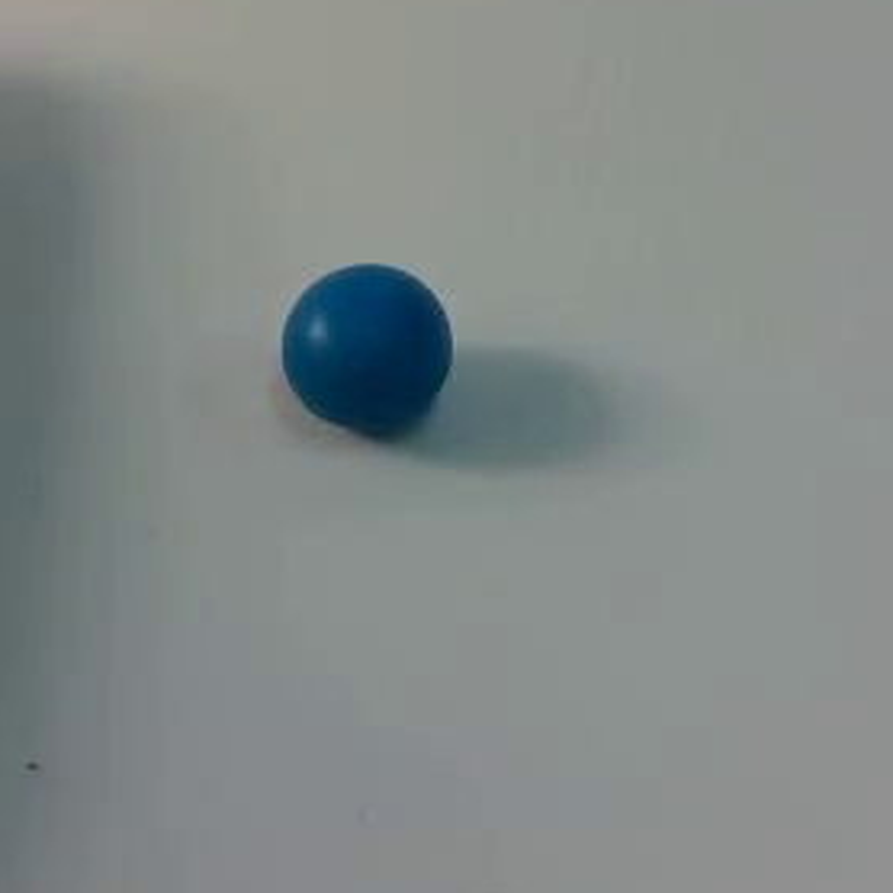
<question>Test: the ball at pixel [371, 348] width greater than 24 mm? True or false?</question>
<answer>True</answer>
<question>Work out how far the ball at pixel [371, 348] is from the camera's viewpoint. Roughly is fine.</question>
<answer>19 in</answer>
